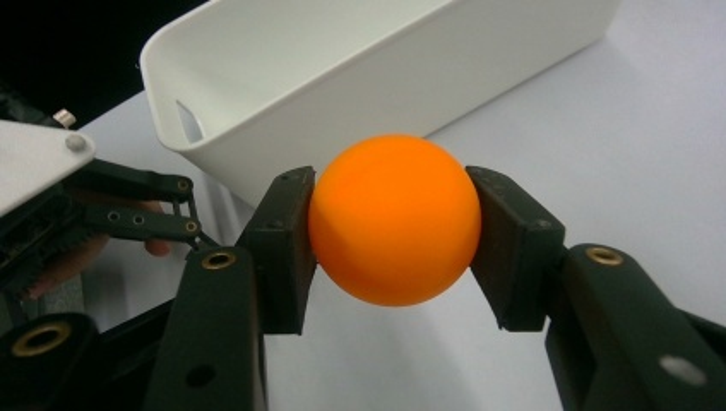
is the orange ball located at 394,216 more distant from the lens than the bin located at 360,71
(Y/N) N.
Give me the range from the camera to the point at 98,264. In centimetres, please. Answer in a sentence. The point at 98,264 lies at roughly 27.5 cm from the camera.
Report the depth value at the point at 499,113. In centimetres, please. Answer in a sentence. The range from the camera to the point at 499,113 is 24.8 cm.
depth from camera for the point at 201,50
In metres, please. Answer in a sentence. The point at 201,50 has a depth from the camera of 0.231 m.
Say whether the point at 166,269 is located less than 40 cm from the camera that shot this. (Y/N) Y.
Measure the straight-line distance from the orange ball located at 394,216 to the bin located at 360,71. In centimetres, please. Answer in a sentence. A straight line from the orange ball located at 394,216 to the bin located at 360,71 would be 11.9 cm long.
